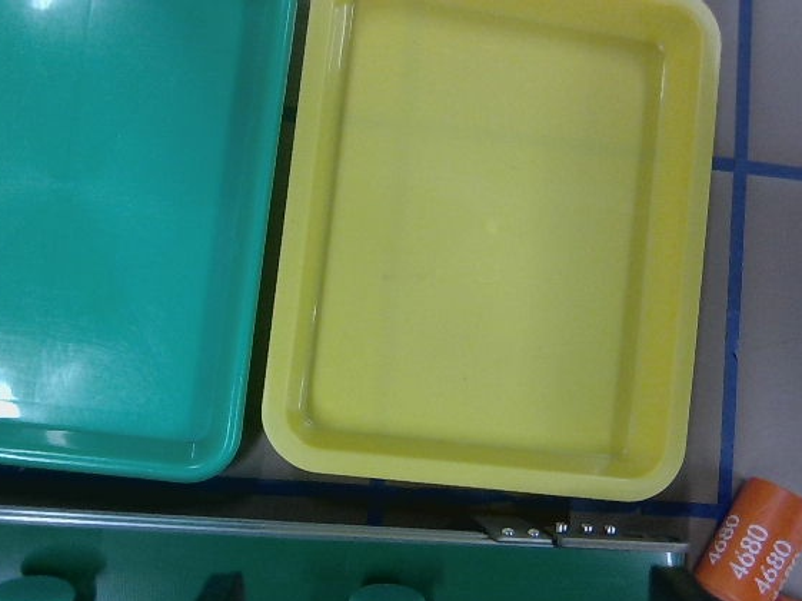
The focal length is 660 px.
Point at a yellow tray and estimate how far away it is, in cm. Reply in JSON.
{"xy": [486, 314], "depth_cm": 43.3}
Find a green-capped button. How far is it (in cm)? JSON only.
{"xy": [23, 600], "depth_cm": 32.3}
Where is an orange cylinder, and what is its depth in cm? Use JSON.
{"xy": [748, 561], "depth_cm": 41.6}
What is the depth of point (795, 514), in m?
0.419
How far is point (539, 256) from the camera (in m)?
0.438
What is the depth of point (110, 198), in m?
0.407
